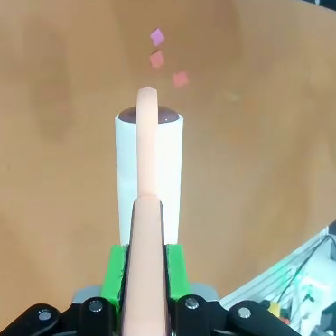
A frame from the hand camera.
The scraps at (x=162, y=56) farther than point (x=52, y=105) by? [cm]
8.5
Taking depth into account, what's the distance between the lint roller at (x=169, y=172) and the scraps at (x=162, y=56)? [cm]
31.9
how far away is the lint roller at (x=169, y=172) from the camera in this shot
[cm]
19.3
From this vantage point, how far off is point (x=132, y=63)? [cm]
43.7
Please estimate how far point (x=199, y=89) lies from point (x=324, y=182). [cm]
47.8
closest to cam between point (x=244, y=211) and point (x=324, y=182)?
point (x=244, y=211)
